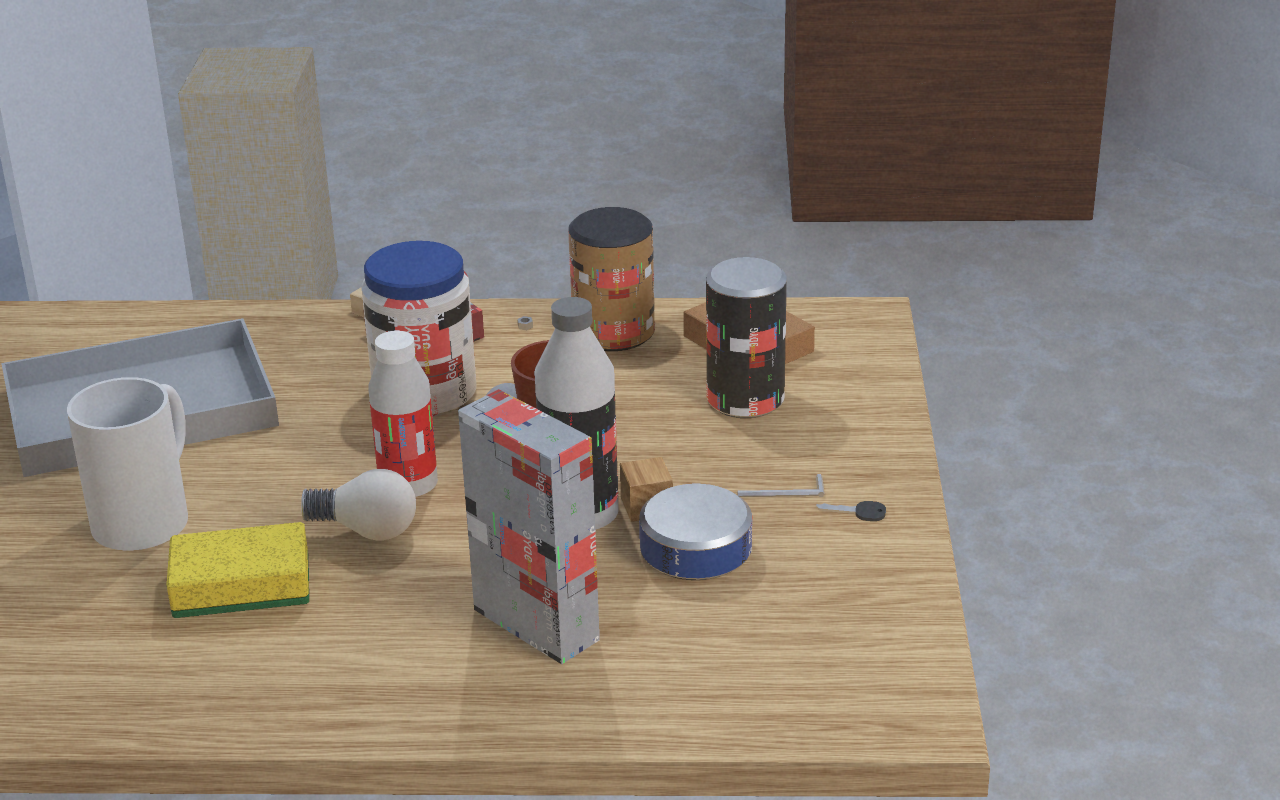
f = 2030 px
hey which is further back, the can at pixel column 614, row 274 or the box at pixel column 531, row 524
can
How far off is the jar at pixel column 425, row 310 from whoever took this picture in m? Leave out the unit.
1.66
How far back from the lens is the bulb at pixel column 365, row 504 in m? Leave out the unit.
1.53
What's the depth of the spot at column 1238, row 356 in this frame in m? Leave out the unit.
3.61
